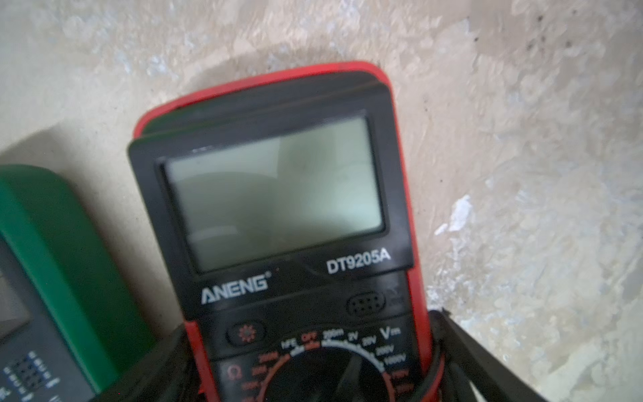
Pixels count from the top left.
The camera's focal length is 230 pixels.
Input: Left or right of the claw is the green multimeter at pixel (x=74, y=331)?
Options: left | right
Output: left
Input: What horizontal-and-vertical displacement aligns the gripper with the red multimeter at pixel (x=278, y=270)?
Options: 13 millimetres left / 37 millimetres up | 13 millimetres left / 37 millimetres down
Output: 13 millimetres left / 37 millimetres up
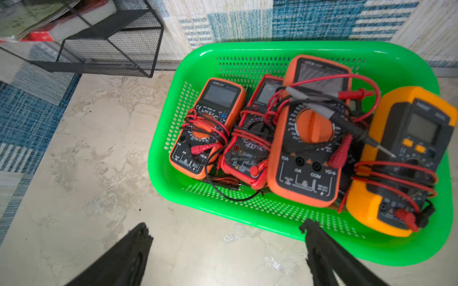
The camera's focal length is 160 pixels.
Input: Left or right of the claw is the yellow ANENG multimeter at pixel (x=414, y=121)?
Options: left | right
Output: right
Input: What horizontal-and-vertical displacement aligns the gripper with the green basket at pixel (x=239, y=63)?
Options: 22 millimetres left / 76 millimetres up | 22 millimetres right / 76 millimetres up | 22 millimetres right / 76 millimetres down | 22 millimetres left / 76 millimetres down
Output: 22 millimetres right / 76 millimetres up
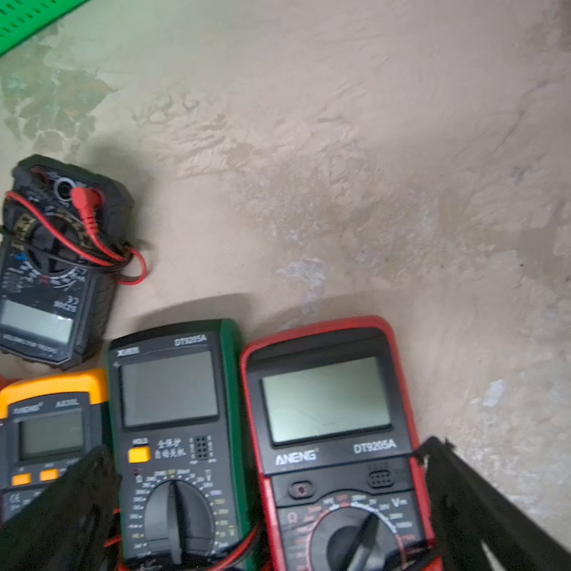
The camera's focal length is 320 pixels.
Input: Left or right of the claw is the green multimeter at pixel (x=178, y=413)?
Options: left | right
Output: left
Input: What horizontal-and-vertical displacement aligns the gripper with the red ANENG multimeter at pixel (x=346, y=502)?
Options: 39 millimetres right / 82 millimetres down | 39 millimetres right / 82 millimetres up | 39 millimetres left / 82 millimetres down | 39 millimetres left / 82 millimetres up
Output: 39 millimetres right / 82 millimetres down
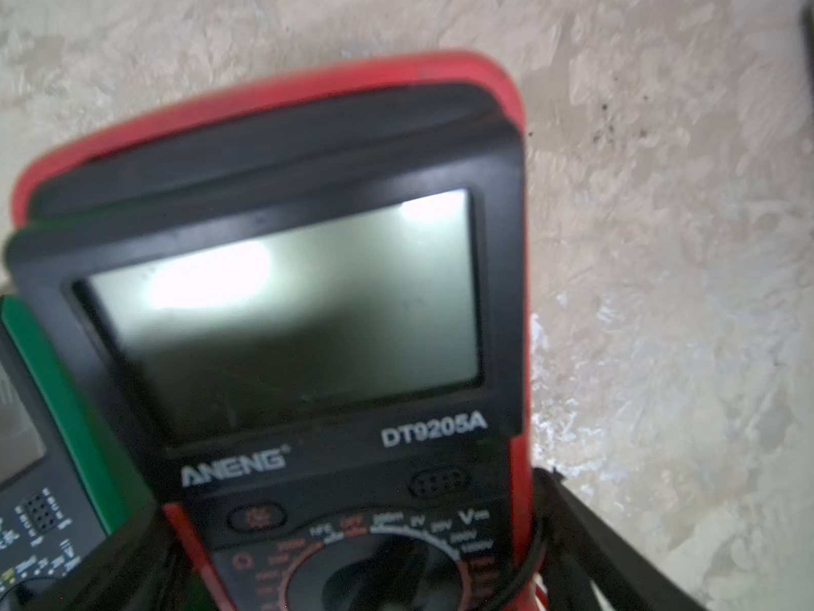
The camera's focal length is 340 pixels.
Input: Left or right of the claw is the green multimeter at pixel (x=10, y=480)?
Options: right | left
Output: left
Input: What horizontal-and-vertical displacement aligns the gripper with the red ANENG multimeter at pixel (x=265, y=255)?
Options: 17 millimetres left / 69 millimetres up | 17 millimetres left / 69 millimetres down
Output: 17 millimetres left / 69 millimetres up
